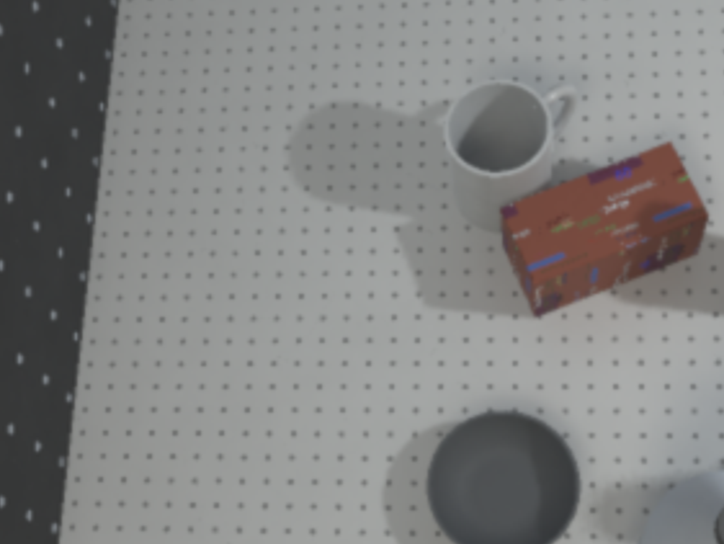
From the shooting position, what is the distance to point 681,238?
93.4cm

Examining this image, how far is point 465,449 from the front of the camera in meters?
0.935

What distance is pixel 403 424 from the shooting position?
3.155ft

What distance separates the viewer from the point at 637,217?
918 mm

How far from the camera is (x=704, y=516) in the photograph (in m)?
0.638

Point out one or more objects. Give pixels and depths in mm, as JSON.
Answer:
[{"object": "bowl", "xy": [503, 485], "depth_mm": 931}]
